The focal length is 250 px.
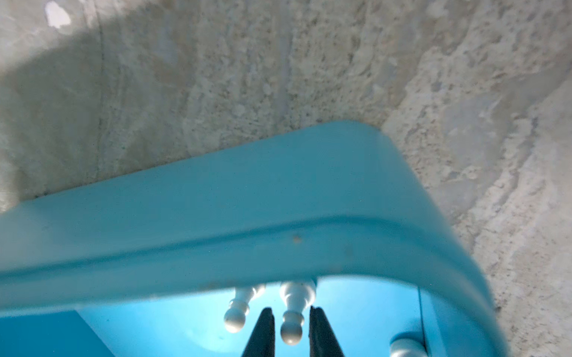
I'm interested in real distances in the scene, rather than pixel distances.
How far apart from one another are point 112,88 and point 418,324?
148 millimetres

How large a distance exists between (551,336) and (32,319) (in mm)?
236

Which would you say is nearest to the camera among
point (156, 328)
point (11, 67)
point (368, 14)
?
point (368, 14)

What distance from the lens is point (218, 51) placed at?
0.08 metres

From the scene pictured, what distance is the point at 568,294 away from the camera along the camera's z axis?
9.1 cm

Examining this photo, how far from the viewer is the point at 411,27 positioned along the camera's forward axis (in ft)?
0.22

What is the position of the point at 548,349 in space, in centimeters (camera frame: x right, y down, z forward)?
(11.1, 6.8, 10.4)

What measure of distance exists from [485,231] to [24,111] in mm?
178

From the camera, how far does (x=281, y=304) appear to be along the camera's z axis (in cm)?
11.7

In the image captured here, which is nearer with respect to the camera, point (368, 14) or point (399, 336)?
point (368, 14)

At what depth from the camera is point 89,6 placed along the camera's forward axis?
0.264ft

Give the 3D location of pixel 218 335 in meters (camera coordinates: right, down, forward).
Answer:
(-0.036, 0.078, 0.136)

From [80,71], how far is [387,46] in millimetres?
102

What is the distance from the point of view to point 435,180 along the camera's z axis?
83mm

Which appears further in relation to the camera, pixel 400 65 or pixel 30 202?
pixel 30 202

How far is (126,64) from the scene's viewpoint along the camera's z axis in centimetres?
8.6

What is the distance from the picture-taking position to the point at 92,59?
88mm
